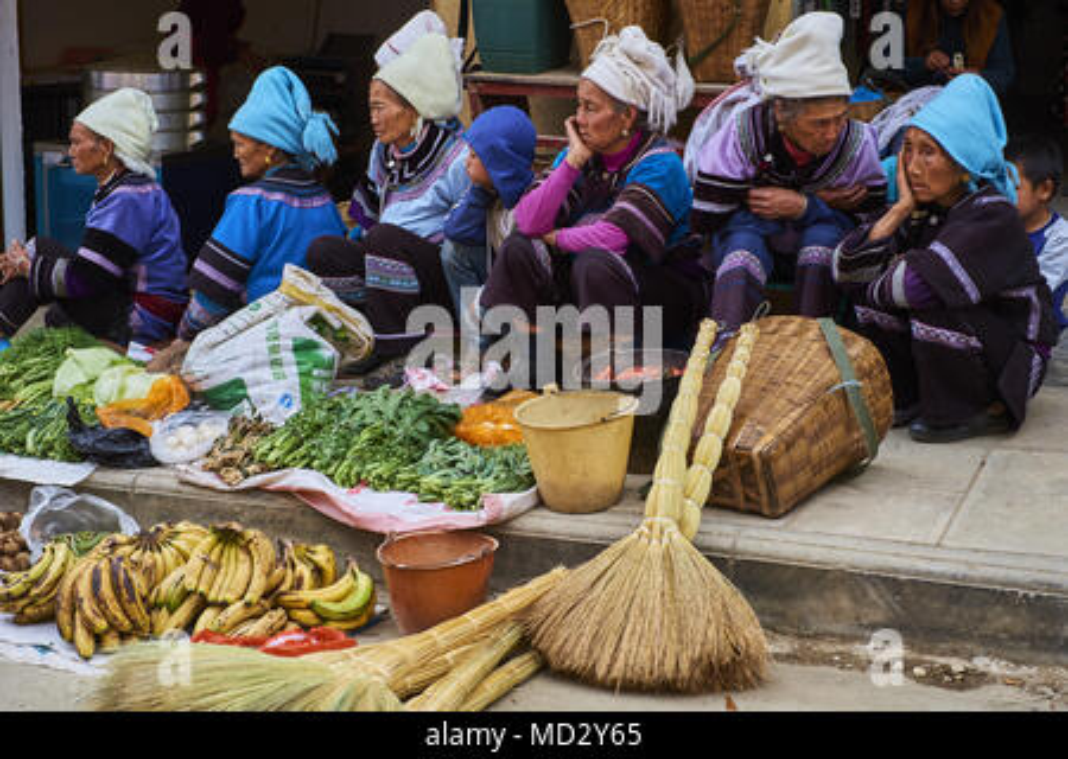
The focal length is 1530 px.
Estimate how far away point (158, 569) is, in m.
5.098
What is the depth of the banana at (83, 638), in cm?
490.8
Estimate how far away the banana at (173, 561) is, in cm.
516.0
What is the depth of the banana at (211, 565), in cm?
506.6
